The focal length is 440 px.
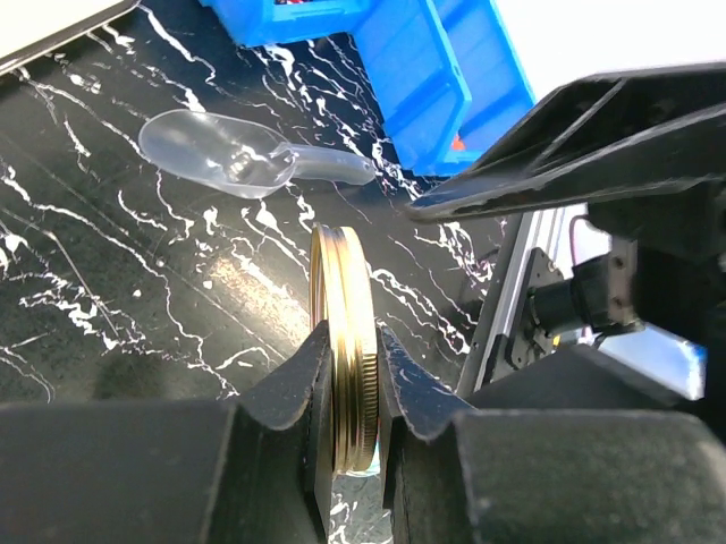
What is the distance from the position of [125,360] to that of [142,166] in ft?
0.470

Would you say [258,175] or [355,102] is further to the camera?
[355,102]

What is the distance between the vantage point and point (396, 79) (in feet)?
1.585

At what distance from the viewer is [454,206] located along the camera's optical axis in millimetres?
136

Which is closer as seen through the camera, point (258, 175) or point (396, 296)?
point (258, 175)

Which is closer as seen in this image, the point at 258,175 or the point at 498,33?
the point at 258,175

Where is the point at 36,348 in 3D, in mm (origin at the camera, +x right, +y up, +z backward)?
(-190, -42, -254)

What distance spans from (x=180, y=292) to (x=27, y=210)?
10.4cm

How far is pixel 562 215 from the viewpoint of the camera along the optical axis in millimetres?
705

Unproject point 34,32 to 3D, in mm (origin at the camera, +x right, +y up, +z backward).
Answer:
(-220, 163, -293)

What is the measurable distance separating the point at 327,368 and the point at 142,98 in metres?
0.328

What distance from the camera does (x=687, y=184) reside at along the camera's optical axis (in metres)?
0.112

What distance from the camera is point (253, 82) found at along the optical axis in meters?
0.413

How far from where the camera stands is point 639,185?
11.6cm

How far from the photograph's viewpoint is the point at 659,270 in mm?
178

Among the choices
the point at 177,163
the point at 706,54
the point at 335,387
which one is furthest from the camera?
the point at 706,54

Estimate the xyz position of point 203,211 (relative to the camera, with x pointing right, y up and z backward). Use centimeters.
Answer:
(-12.5, 5.0, -34.3)

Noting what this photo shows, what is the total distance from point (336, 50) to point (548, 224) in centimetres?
39.7

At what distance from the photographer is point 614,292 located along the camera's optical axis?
0.193 m

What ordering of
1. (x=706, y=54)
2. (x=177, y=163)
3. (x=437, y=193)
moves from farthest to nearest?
(x=706, y=54) → (x=177, y=163) → (x=437, y=193)

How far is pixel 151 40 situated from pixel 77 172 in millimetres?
142

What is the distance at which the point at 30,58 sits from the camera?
28.5cm

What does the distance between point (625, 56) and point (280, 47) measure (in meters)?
0.472
